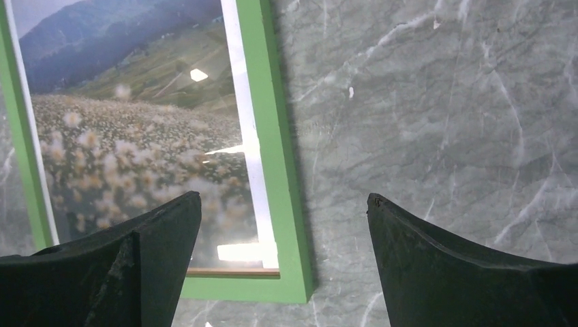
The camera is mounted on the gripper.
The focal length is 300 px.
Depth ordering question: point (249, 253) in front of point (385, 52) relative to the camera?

No

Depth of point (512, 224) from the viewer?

7.8 inches

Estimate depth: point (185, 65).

10.3 inches

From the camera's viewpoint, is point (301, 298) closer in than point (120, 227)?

No

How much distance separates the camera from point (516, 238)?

7.8 inches

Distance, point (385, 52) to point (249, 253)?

7.7 inches

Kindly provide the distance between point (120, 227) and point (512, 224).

9.1 inches

